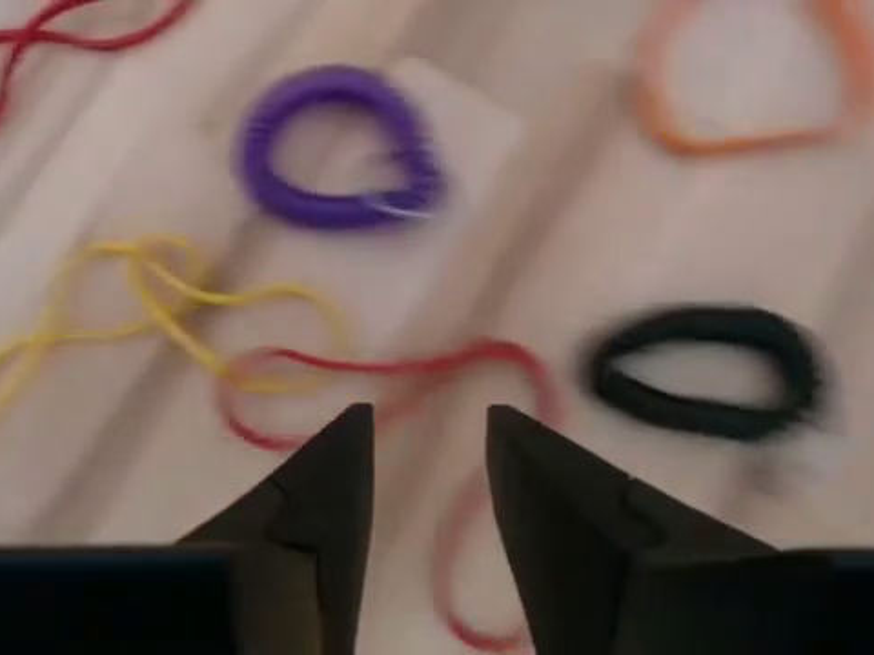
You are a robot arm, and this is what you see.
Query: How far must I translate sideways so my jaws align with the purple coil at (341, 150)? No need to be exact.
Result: 2 centimeters to the left.
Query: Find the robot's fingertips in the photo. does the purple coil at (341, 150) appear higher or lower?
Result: Higher.
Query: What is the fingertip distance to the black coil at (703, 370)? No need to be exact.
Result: Approximately 9 centimeters.
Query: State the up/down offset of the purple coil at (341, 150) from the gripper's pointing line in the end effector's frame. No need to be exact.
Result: 5 centimeters up.
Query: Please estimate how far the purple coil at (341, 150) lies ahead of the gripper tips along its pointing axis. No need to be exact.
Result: Approximately 7 centimeters.
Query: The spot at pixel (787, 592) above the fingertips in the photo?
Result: No.
